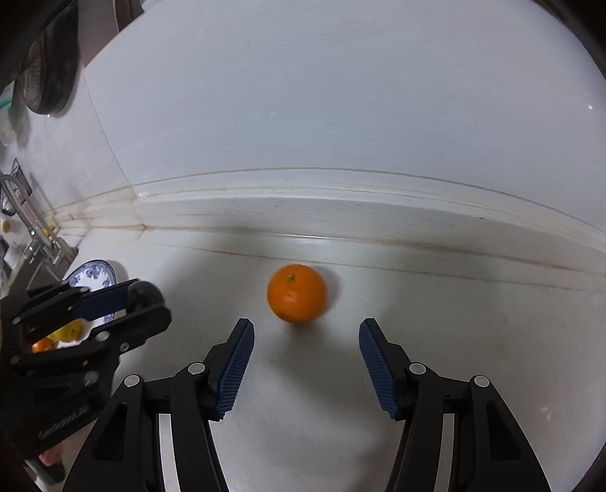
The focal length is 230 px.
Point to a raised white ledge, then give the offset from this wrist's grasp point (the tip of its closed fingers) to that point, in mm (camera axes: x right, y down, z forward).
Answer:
[341, 212], offset (28, -76, 61)

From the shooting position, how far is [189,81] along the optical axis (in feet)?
0.416

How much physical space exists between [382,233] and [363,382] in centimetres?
12.4

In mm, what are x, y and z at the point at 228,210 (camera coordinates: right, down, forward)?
(-76, -49, 216)

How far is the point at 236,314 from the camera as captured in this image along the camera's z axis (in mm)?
176

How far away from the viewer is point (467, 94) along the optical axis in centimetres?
9.6

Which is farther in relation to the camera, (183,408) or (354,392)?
(354,392)

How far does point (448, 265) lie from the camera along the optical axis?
0.180 meters

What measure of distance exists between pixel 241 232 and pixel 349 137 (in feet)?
0.464

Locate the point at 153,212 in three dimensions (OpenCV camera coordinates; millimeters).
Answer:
(-190, -59, 244)

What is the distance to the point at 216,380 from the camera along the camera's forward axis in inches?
2.81

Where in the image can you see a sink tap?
(34,231)

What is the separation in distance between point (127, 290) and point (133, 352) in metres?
0.080

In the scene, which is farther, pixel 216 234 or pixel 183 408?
pixel 216 234

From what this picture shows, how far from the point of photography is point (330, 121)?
14.4 centimetres

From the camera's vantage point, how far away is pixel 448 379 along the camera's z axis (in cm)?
7.1

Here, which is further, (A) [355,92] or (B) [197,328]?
(B) [197,328]

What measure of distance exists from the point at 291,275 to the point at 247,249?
82 millimetres

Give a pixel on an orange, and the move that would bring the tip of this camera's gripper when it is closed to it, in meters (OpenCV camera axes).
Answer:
(297, 298), offset (-0.006, -0.012, 0.019)

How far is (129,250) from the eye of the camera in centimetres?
24.7
